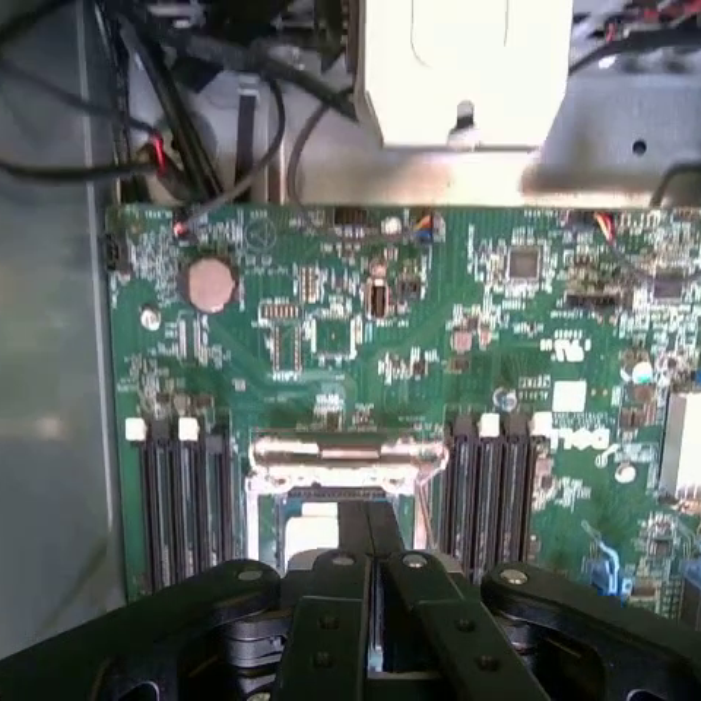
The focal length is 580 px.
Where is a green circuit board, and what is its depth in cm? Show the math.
Position in the image: (393, 320)
Endpoints: (116, 408), (665, 412)
Size in pixels = sqrt((665 - 116)^2 + (412 - 408)^2) = 549 px
True size: about 22.4 cm
Depth = focal length * true size / size in pixels = 580 * 22.4 / 549 = 23.7 cm
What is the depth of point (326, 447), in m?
0.23
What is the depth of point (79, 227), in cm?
20.2
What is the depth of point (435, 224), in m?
0.22
